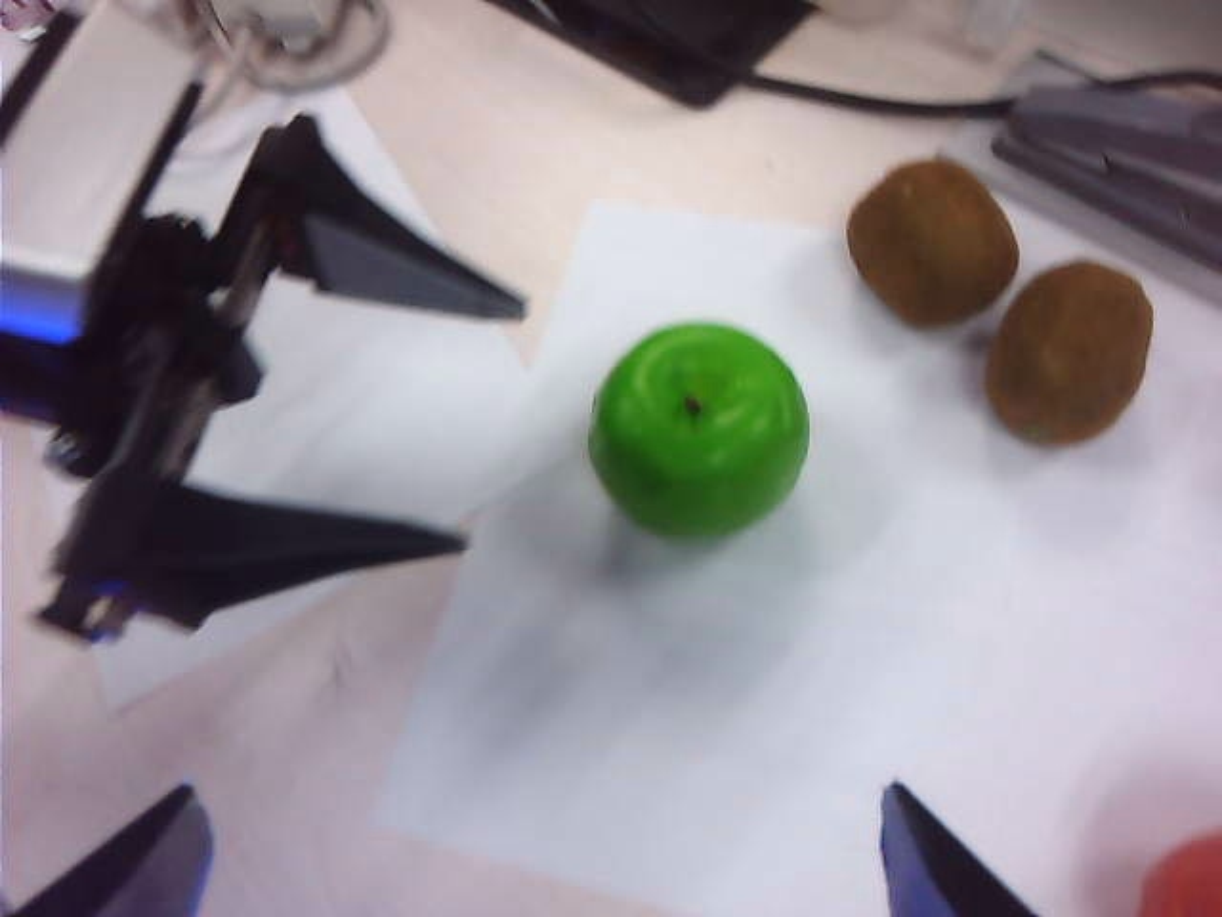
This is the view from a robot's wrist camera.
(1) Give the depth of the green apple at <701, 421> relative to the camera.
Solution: Approximately 11in.
